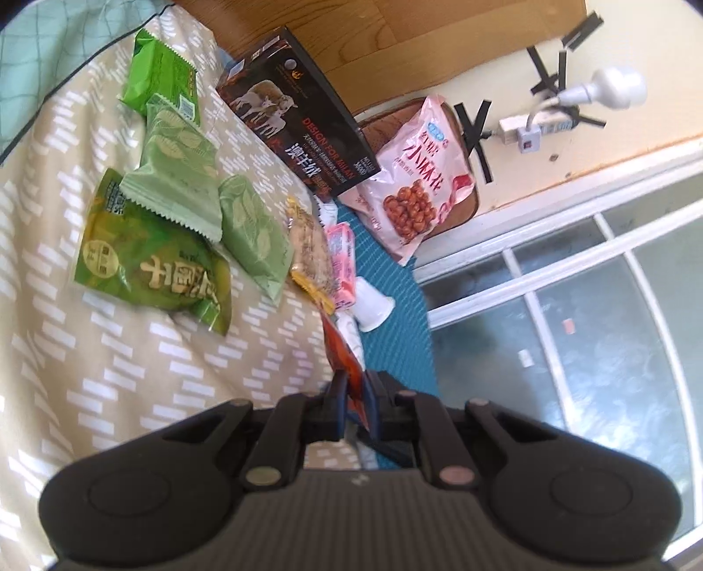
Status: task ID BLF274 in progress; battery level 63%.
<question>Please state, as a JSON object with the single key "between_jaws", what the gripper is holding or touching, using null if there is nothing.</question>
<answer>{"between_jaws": "thin reddish-orange object"}</answer>
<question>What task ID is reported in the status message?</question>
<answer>BLF274</answer>
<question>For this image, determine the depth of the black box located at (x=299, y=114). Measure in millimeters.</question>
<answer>285 mm</answer>
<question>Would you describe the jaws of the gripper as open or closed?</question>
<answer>Nearly closed</answer>
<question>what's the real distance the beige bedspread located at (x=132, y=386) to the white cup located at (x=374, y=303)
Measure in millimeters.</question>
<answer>250 mm</answer>
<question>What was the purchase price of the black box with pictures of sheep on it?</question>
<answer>The price of the black box cannot be determined from the photo.</answer>
